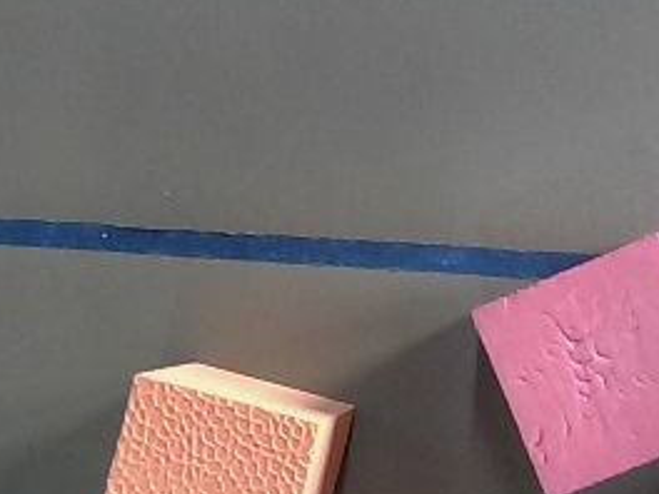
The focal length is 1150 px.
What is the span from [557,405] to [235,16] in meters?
0.18

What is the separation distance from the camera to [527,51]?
396mm

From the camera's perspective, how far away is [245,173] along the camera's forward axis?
1.354 feet

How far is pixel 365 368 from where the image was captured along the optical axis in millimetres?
401

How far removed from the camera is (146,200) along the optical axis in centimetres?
41.9

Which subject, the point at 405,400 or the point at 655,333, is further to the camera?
the point at 405,400

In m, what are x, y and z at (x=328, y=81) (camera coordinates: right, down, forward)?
(0.000, -0.058, 0.409)

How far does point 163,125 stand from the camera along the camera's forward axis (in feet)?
1.38

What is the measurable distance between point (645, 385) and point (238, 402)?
0.12 meters

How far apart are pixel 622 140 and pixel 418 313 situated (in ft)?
0.30

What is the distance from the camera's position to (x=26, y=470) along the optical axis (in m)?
0.42

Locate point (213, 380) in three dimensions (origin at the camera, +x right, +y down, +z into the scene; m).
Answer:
(-0.038, 0.044, 0.377)

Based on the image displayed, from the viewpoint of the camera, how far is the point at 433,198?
0.40 metres

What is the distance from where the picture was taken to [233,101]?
1.360 feet

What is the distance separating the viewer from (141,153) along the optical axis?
1.378ft

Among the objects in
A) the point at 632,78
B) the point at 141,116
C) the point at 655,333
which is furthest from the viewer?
the point at 141,116

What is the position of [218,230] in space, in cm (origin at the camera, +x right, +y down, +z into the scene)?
(-3.9, -0.6, 41.4)

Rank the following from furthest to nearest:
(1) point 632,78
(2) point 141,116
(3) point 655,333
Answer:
(2) point 141,116, (1) point 632,78, (3) point 655,333

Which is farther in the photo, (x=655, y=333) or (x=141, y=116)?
(x=141, y=116)

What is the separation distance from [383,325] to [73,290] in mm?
113

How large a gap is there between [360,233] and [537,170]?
6.5 cm

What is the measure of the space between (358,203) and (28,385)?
0.450ft

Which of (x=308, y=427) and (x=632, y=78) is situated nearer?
(x=308, y=427)
